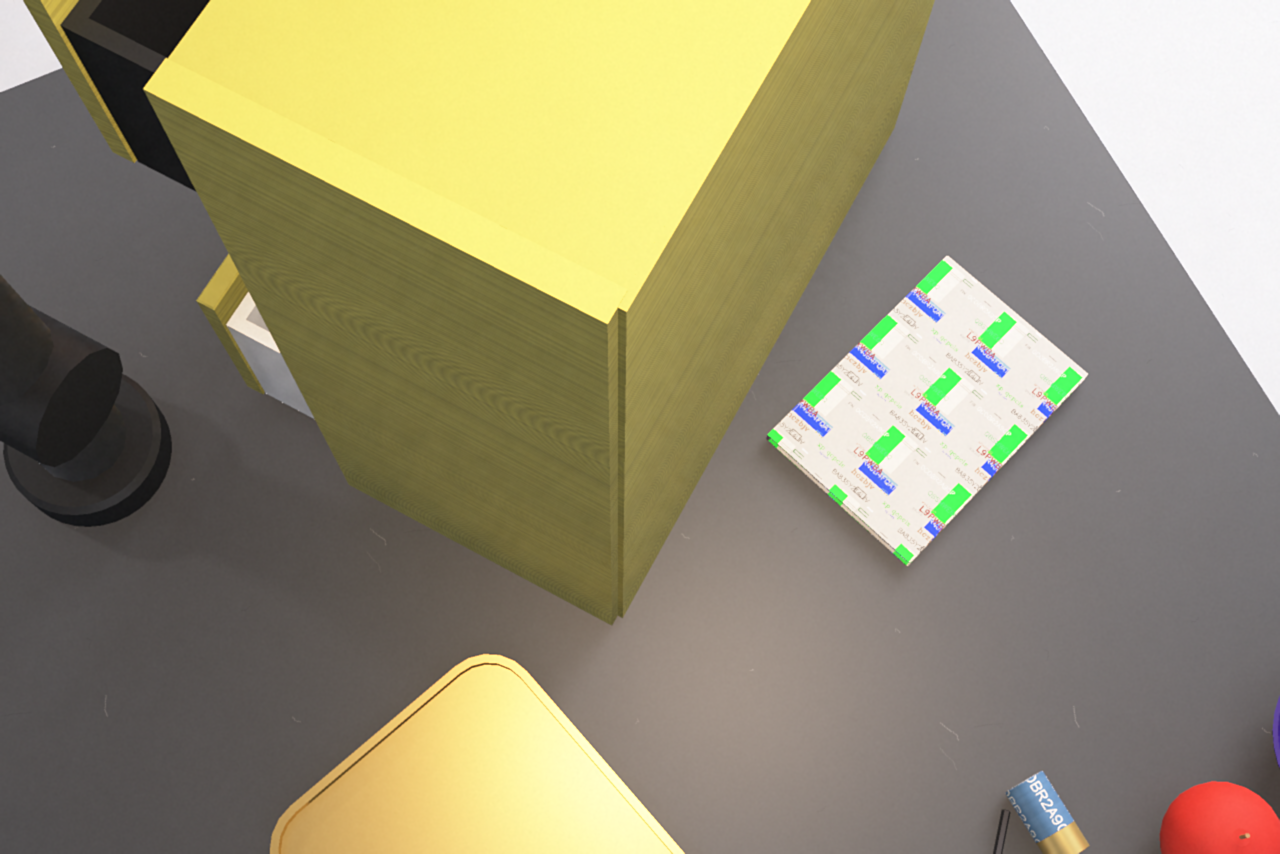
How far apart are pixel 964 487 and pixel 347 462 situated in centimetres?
38.6

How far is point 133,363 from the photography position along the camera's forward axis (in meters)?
1.080

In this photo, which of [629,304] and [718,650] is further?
[718,650]

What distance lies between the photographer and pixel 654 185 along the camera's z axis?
588mm

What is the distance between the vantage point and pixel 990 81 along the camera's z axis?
1.158 metres

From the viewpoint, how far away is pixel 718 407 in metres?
0.965

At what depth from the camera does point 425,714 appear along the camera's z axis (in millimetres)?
1005

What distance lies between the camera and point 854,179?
1062 millimetres

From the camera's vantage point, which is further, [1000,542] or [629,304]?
[1000,542]

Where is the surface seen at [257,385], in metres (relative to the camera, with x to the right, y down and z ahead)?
(-0.241, -0.026, 1.042)

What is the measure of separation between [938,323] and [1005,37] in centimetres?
23.2

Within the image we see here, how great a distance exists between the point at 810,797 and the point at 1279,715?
0.924ft

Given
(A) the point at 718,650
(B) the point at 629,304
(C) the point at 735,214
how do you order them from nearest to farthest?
(B) the point at 629,304, (C) the point at 735,214, (A) the point at 718,650

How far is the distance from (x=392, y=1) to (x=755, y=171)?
0.165 m

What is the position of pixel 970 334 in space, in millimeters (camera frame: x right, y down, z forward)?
(216, -61, 1084)

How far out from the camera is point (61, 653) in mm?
1017

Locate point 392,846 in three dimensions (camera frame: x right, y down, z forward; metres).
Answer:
(-0.146, 0.248, 0.979)

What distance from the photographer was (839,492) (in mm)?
1047

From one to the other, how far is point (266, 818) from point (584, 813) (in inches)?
7.46

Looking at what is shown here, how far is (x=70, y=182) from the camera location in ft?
3.683

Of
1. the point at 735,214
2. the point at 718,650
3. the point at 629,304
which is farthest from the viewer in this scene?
the point at 718,650

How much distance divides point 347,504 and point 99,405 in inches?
6.93
